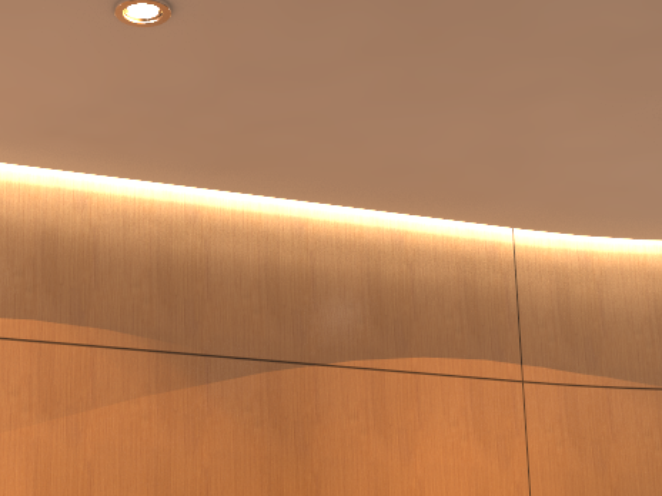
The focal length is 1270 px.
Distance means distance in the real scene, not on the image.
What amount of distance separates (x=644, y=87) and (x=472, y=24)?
837mm

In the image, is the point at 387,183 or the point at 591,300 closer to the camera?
the point at 387,183

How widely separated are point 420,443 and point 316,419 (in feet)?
1.67

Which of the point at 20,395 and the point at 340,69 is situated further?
the point at 20,395

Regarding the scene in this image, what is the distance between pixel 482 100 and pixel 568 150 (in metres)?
0.64

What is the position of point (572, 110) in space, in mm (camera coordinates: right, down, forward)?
(881, -501, 4829)

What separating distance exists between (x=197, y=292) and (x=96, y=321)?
48 cm

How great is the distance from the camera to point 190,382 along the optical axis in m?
5.25

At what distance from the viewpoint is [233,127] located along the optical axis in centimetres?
484

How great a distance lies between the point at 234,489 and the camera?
5198mm

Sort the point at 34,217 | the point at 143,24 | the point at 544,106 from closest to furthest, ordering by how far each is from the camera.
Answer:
the point at 143,24
the point at 544,106
the point at 34,217

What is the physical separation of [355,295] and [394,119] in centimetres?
114

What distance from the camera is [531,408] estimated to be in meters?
5.95

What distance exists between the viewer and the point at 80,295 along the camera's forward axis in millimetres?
5160

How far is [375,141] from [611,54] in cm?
101

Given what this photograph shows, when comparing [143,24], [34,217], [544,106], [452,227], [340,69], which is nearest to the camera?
[143,24]

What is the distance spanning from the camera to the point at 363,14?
4.06 meters

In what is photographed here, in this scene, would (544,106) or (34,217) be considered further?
(34,217)

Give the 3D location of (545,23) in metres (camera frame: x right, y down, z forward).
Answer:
(0.67, -0.71, 4.18)

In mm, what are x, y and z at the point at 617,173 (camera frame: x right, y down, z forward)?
(1177, -305, 5452)

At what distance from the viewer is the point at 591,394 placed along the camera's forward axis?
6087mm

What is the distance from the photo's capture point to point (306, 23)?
4.10m

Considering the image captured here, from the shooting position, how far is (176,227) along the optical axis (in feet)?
17.8
